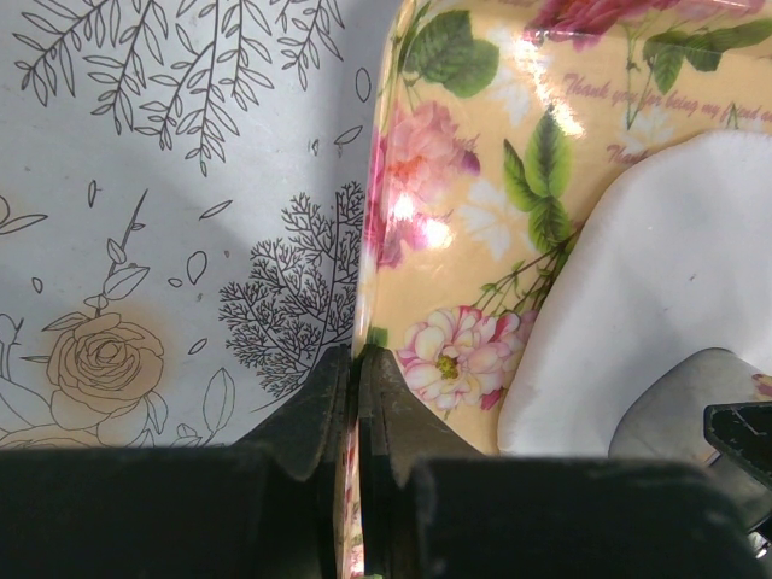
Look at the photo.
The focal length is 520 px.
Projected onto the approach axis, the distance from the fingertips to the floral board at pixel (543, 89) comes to 4.7 cm.
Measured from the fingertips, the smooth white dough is 10.5 cm away.
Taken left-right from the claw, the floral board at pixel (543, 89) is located 4.9 cm right.
